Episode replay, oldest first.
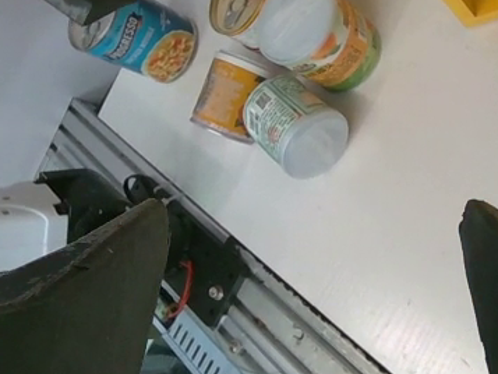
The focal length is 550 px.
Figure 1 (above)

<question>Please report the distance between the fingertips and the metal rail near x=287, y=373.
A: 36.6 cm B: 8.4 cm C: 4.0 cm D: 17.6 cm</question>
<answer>A: 36.6 cm</answer>
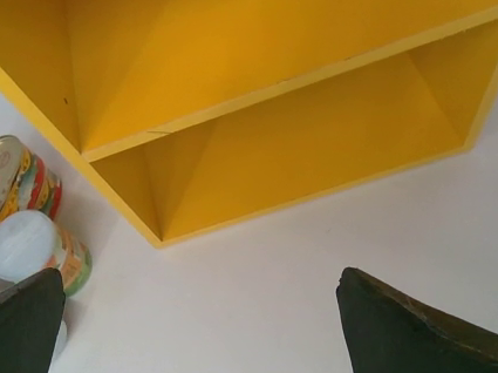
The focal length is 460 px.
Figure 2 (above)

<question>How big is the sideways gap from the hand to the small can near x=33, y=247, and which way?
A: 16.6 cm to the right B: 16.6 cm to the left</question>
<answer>B: 16.6 cm to the left</answer>
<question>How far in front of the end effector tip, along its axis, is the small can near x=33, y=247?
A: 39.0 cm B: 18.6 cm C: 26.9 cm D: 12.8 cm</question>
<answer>B: 18.6 cm</answer>
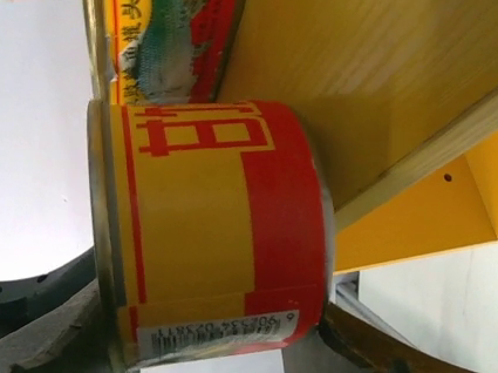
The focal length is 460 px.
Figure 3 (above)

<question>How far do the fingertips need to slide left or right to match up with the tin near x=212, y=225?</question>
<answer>0.3 cm to the right.</answer>
